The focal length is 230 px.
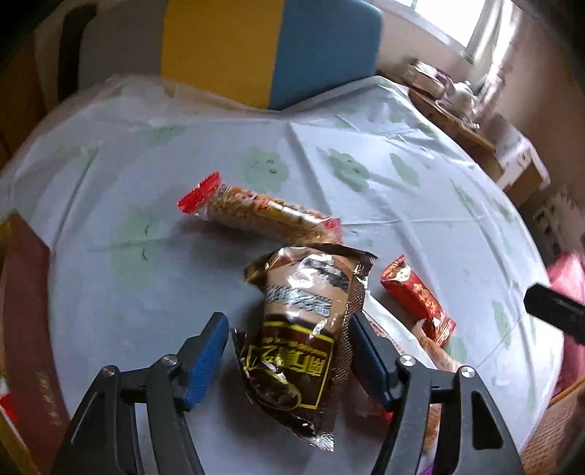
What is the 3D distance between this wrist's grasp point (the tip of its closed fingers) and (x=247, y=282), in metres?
0.032

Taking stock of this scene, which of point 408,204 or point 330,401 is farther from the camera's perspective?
point 408,204

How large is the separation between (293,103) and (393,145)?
1.704 ft

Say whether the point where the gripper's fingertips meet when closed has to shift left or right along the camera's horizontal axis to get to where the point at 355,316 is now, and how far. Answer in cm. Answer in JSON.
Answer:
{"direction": "right", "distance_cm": 3.3}

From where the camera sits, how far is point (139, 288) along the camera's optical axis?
121mm

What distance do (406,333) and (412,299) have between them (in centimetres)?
4.2

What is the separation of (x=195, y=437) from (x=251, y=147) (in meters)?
0.246

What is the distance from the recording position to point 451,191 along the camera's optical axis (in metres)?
0.263

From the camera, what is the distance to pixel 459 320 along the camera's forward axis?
0.512 ft

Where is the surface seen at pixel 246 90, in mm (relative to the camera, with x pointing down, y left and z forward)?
(-531, 131, 575)

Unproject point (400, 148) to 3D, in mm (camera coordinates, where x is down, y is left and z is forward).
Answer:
(-162, -172, 285)

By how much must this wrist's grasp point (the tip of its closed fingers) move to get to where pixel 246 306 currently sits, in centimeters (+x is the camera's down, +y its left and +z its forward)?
(-0.4, 2.5, 0.2)

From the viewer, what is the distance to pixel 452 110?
61.0 cm

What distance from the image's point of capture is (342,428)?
0.335 ft

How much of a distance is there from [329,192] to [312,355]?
0.150 m

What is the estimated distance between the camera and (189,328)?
0.118 meters

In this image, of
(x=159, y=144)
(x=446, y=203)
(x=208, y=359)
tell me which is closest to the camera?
(x=208, y=359)

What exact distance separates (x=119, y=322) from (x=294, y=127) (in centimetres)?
26.8

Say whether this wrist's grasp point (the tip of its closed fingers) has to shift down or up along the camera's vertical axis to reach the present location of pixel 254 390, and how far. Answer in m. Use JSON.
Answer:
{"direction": "down", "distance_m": 0.028}

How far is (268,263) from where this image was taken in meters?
0.124

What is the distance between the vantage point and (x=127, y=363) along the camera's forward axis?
0.315ft

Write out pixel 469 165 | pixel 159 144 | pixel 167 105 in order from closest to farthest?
pixel 159 144, pixel 469 165, pixel 167 105

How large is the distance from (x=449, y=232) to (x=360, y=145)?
0.512 feet

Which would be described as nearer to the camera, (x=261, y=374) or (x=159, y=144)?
(x=261, y=374)

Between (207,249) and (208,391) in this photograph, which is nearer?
(208,391)

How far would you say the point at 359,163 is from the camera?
23.4 centimetres

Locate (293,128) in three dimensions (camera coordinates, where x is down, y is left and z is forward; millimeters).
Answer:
(-154, -7, 244)
